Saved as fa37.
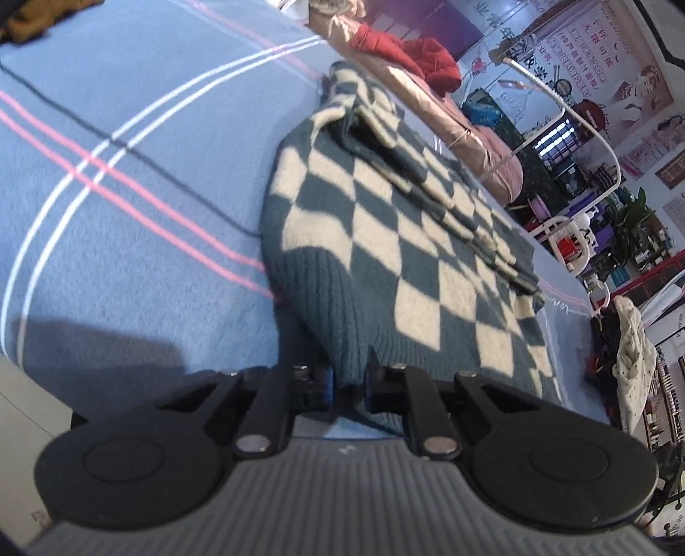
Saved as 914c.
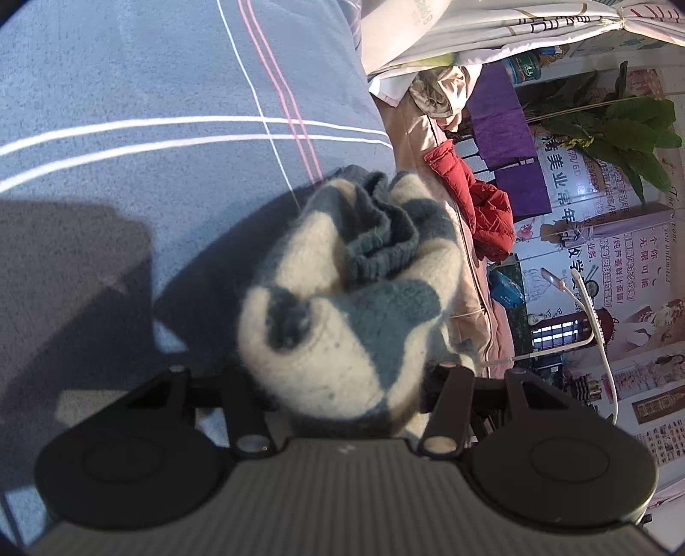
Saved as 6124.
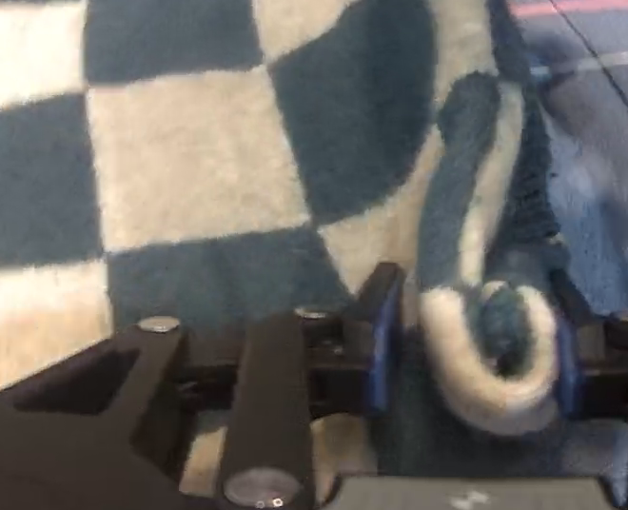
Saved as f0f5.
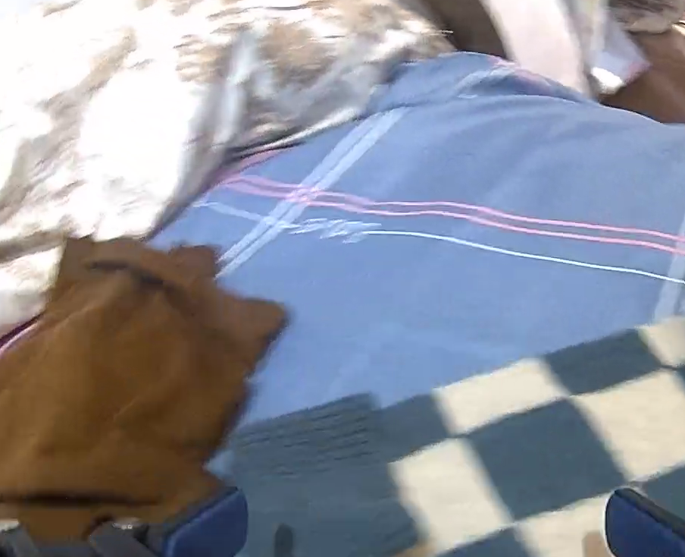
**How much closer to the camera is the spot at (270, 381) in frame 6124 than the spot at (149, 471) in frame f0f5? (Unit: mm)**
132

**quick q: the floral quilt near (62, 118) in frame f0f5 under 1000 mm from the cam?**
Yes.

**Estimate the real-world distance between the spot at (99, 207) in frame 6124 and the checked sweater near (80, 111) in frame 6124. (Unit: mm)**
33

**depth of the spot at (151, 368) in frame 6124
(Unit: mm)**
94

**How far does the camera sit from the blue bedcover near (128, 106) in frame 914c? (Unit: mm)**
90

